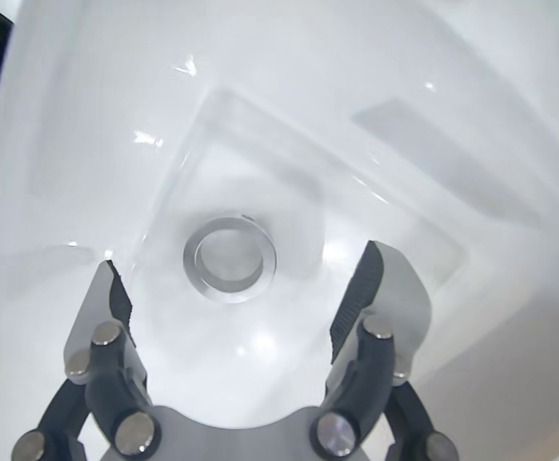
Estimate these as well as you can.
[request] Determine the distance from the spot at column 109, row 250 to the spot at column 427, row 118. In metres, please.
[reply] 0.197 meters
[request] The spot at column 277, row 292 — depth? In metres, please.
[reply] 0.173 meters
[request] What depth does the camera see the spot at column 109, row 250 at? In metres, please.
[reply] 0.153 meters
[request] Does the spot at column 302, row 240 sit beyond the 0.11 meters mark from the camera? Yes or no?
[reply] yes
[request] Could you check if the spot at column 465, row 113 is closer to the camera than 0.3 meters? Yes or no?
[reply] yes
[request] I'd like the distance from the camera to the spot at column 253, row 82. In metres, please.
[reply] 0.135 meters
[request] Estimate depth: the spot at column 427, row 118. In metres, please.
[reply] 0.151 meters
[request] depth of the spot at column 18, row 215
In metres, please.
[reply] 0.139 meters
